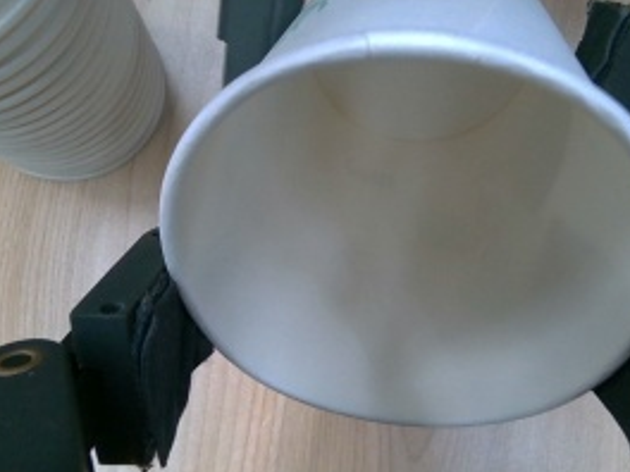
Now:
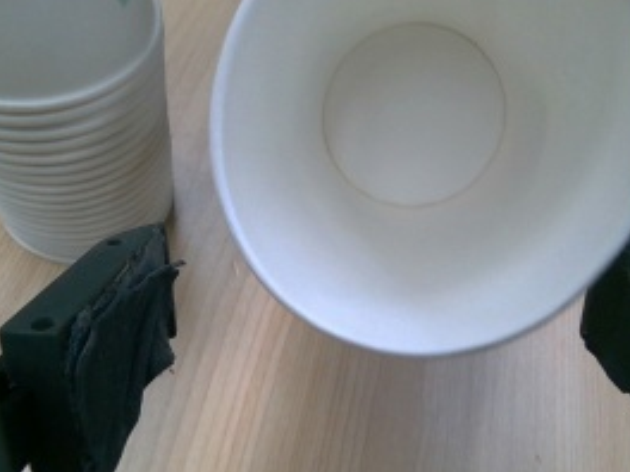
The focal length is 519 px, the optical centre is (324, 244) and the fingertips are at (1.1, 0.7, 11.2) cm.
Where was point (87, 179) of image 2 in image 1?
[55, 109]
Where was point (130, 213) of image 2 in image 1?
[114, 126]
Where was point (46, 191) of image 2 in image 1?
[21, 131]
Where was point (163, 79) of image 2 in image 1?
out of view
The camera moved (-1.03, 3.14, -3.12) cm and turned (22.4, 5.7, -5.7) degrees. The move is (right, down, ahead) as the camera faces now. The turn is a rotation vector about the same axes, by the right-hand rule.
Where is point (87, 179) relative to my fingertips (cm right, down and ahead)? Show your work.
Same point in image 1: (55, 109)
Lens distortion: small
With the camera's turn undone = (55, 109) rotated by (-22.4, -5.7, 5.7) degrees = (1, 284)
Parallax in y = 284 − 179 = 105 px
Pixels from centre = 284 − 244 = 40 px
Depth = (focal length × move down − pixels from centre × move ahead) ÷ parallax = (519 × 3.14 − 40 × (-3.12)) ÷ 105 = (1629.66 − (-124.8)) ÷ 105 = 1754.46 ÷ 105 = 16.7 cm
Right of the camera = (x − centre x) × depth ÷ focal length = (87 − 324) × 16.7 ÷ 519 = -7.6 cm
Down from the camera = (y − centre y) × depth ÷ focal length = (179 − 244) × 16.7 ÷ 519 = -2.1 cm
From the fingertips = (right, down, depth) − fingertips = (-7.6, -2.1, 16.7) − (1.1, 0.7, 11.2) = (-8.7, -2.8, 5.5) cm
Is that point where the fingertips would close? no
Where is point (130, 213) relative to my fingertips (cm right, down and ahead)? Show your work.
Same point in image 1: (114, 126)
Lens distortion: small
With the camera's turn undone = (114, 126) rotated by (-22.4, -5.7, 5.7) degrees = (59, 307)
Parallax in y = 307 − 213 = 94 px
Pixels from centre = 307 − 244 = 63 px
Depth = (focal length × move down − pixels from centre × move ahead) ÷ parallax = (519 × 3.14 − 63 × (-3.12)) ÷ 94 = (1629.66 − (-196.56)) ÷ 94 = 1826.22 ÷ 94 = 19.4 cm
Right of the camera = (x − centre x) × depth ÷ focal length = (130 − 324) × 19.4 ÷ 519 = -7.3 cm
Down from the camera = (y − centre y) × depth ÷ focal length = (213 − 244) × 19.4 ÷ 519 = -1.2 cm
From the fingertips = (right, down, depth) − fingertips = (-7.3, -1.2, 19.4) − (1.1, 0.7, 11.2) = (-8.4, -1.9, 8.2) cm
Is that point where the fingertips would close? no
